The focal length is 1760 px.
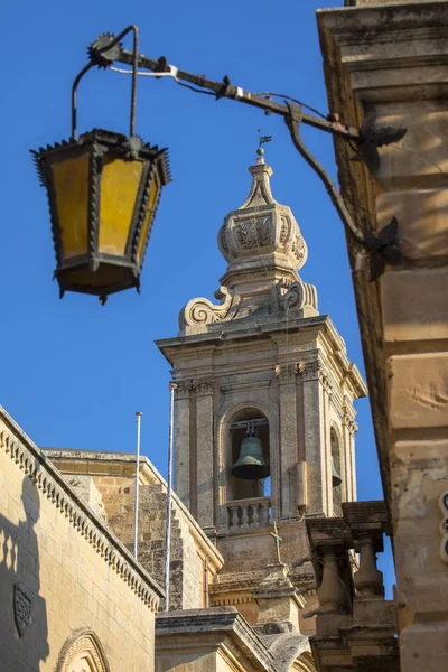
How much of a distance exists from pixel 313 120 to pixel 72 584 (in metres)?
9.92

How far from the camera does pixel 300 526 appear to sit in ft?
125

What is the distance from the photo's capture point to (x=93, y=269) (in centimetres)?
666

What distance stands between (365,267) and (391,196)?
437 millimetres

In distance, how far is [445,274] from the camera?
8.47 metres

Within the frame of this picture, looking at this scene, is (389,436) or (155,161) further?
(389,436)

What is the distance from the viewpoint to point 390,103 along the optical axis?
8961 mm

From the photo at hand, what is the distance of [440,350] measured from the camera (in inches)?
328

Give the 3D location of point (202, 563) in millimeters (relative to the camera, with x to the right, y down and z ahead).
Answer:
(-445, 4645, 35969)

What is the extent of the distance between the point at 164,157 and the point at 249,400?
33.5 m

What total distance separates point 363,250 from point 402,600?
5.56 ft

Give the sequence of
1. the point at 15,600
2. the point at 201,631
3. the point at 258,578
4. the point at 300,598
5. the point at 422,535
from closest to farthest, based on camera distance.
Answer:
the point at 422,535, the point at 15,600, the point at 201,631, the point at 300,598, the point at 258,578

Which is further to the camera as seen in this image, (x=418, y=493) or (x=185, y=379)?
(x=185, y=379)

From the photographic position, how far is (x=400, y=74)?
29.5 feet

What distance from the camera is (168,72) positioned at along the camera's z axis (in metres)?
7.36

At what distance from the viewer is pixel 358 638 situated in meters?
12.3

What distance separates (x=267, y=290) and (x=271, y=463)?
5046mm

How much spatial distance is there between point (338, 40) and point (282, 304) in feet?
105

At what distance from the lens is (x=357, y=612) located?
12.4 meters

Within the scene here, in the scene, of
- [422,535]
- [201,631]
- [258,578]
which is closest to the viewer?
[422,535]

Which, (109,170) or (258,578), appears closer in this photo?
(109,170)

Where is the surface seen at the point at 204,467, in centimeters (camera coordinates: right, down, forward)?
(-44, 298, 3991)

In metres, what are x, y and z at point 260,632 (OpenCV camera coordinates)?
(0.59, 4.78, 28.45)
